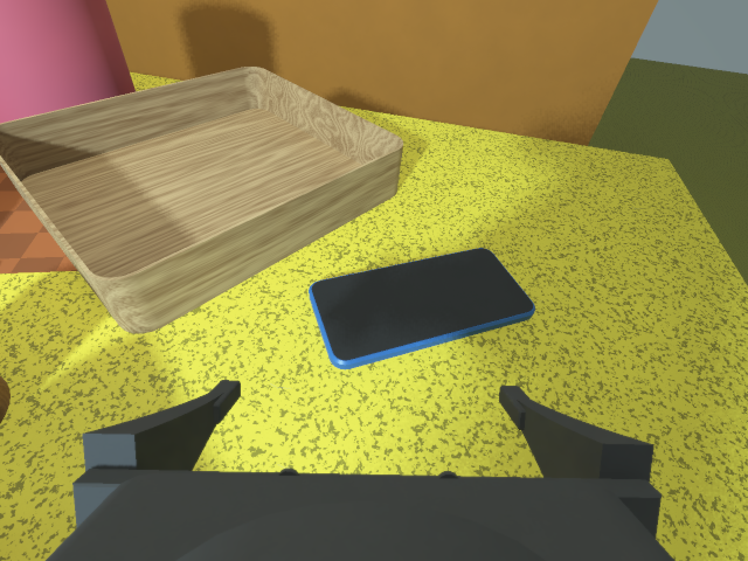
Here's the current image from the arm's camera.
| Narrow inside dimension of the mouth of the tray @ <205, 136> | 22 cm |
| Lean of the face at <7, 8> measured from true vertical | 1 deg |
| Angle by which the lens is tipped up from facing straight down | 44 deg |
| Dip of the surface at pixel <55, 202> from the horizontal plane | 0 deg |
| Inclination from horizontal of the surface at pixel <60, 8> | 89 deg |
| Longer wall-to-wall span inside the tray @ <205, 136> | 24 cm |
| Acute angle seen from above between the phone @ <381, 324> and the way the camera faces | 66 deg |
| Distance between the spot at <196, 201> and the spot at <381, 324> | 19 cm |
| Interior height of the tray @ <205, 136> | 4 cm |
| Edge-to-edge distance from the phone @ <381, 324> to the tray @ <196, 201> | 4 cm |
